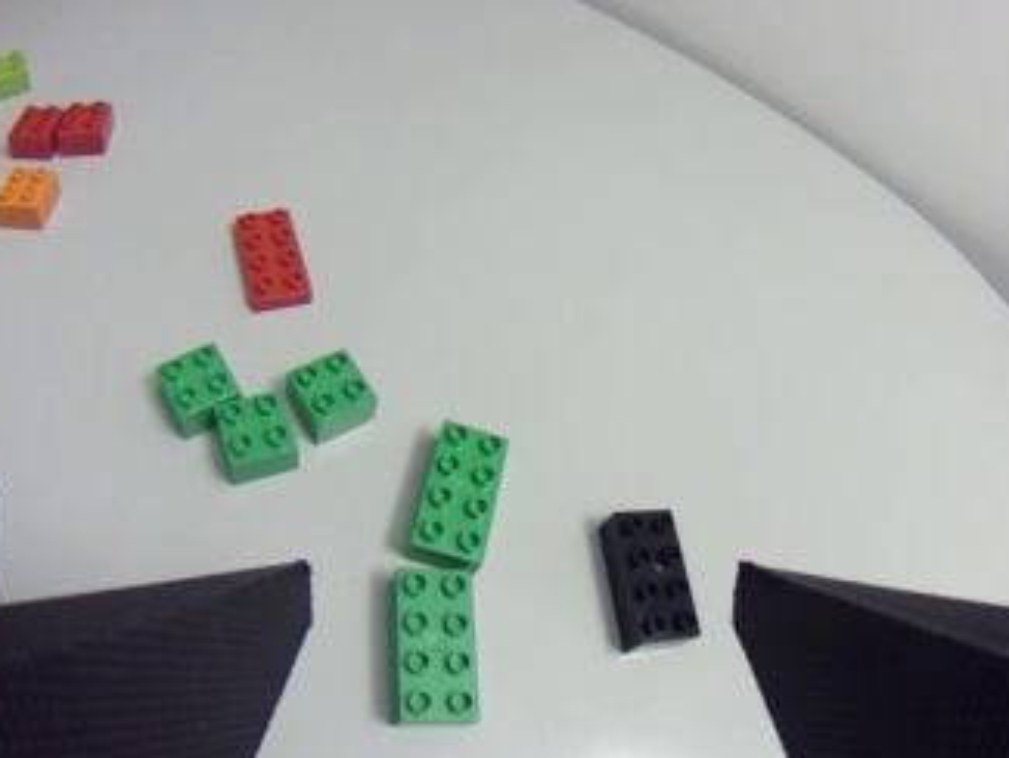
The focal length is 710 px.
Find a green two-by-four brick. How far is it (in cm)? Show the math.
Location: (439, 697)
Edges: (395, 646), (473, 646)
Size in pixels = 473 − 395 = 78 px
Real size ≈ 3.0 cm
Depth = focal length × real size ÷ size in pixels = 710 × 3.0 ÷ 78 = 27.3 cm
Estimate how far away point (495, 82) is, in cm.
51.3
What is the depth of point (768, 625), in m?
0.099
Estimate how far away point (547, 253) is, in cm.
42.4
